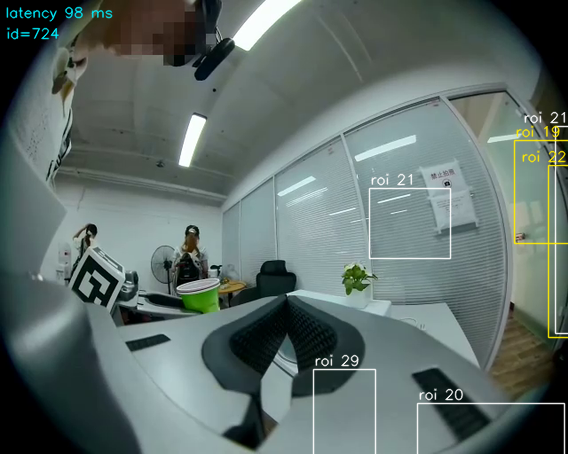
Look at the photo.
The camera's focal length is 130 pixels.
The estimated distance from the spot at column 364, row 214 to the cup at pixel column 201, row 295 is 1.20 metres.
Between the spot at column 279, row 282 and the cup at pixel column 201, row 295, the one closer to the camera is the cup at pixel column 201, row 295.
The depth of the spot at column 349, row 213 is 1.15 metres.
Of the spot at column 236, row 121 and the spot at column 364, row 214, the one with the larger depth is the spot at column 236, row 121.
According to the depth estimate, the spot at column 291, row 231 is 1.64 metres from the camera.
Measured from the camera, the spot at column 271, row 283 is 1.52 metres away.
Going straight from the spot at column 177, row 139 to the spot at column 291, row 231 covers 3.35 metres.
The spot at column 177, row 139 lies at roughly 2.26 metres from the camera.
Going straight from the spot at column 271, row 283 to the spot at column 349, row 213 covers 1.15 metres.
